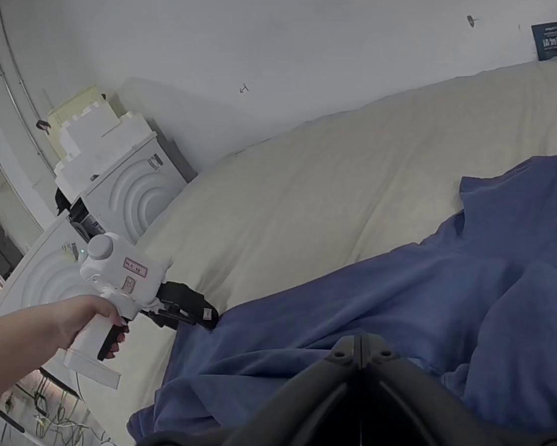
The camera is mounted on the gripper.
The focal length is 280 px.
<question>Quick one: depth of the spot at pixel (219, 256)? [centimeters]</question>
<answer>59.4 cm or so.</answer>
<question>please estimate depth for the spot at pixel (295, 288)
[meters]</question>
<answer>0.384 m, roughly.</answer>
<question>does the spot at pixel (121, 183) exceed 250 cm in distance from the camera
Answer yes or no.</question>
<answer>No.</answer>
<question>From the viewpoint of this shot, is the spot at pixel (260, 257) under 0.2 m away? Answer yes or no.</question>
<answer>No.</answer>
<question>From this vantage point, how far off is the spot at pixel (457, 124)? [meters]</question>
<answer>It's 0.472 m away.</answer>
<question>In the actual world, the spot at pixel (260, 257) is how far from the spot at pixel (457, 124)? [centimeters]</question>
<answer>approx 47.4 cm</answer>
